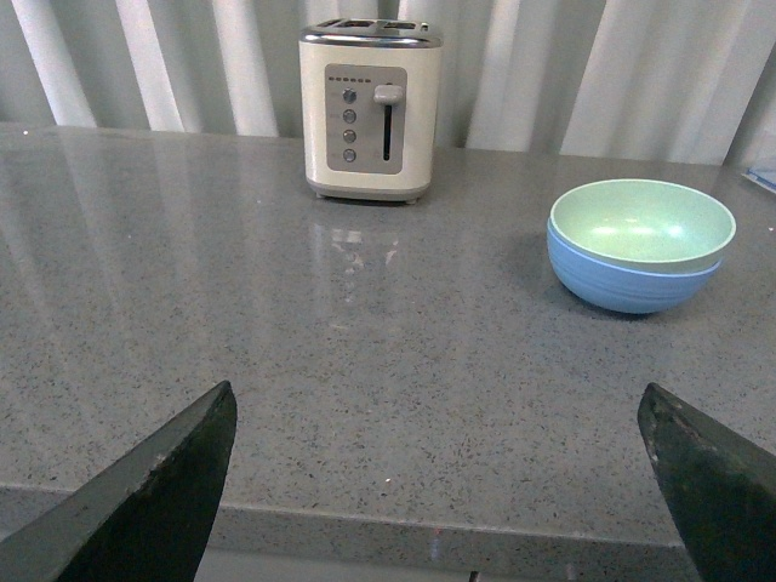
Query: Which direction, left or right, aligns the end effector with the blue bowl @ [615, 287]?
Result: right
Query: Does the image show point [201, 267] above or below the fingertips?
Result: above
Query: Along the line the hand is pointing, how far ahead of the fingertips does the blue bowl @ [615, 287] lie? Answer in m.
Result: 0.248 metres
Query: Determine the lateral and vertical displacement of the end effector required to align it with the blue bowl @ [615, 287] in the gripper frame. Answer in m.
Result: 0.167 metres to the right, 0.109 metres down
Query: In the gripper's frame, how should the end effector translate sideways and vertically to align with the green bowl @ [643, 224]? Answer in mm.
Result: 232 millimetres to the right, 97 millimetres down
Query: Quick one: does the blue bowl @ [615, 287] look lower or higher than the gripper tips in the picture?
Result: higher
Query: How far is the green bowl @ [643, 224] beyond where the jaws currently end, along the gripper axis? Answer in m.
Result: 0.349 metres
